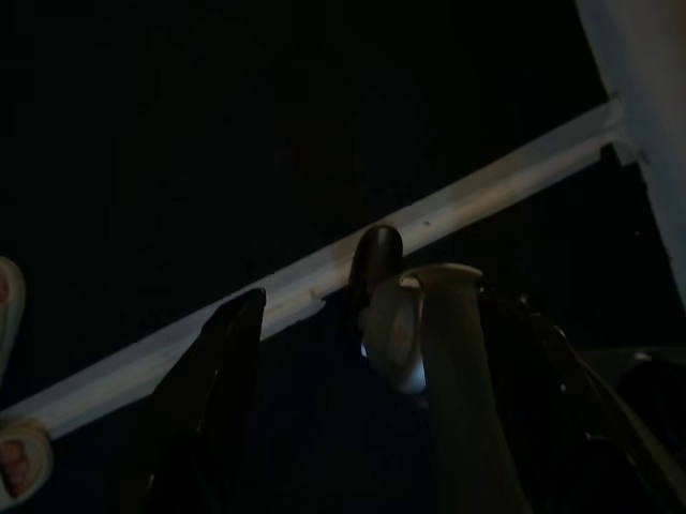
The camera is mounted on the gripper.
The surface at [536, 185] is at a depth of 61.4 centimeters.
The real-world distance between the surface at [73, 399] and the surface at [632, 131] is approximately 86.8 centimeters.
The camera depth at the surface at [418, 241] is 61.2 centimeters.
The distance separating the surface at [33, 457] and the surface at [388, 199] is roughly 61.2 centimeters.
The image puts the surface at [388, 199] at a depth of 61.5 centimeters.
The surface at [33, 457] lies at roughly 60.0 centimeters from the camera.
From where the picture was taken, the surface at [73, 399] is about 60.4 centimeters away.
